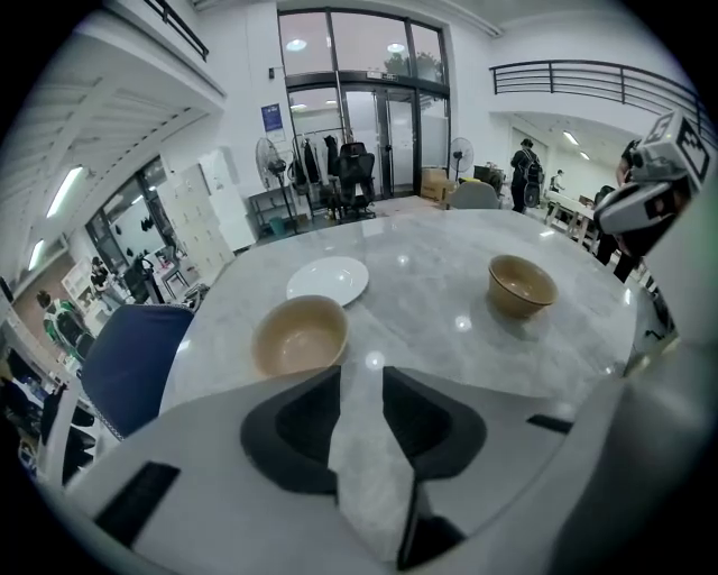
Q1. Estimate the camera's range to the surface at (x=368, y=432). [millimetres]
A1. Depth: 136 millimetres.

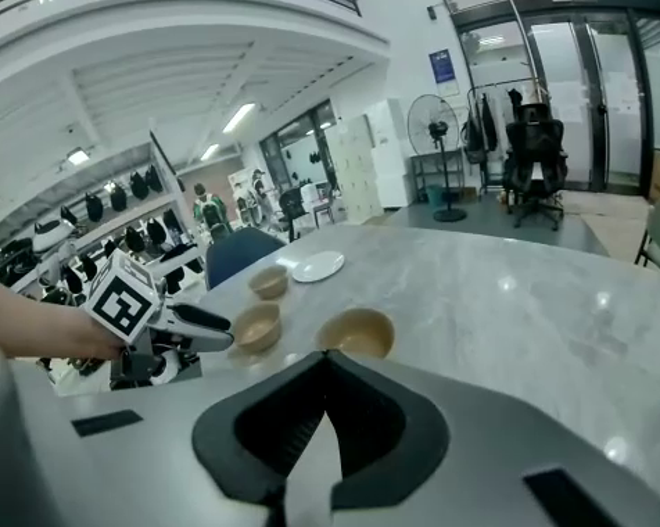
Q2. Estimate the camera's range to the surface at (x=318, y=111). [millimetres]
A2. Depth: 3761 millimetres.

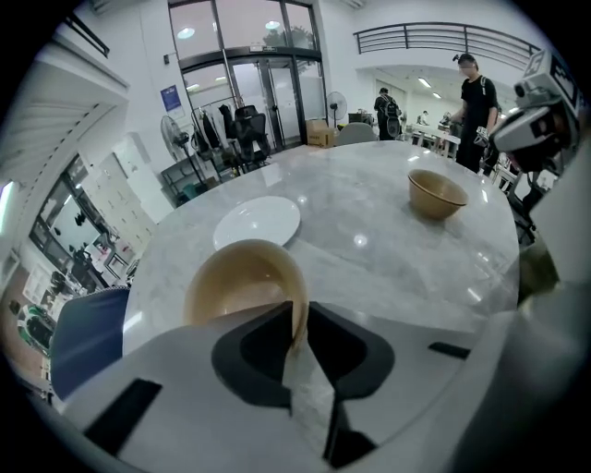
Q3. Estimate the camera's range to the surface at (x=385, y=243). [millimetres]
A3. Depth: 175 millimetres.

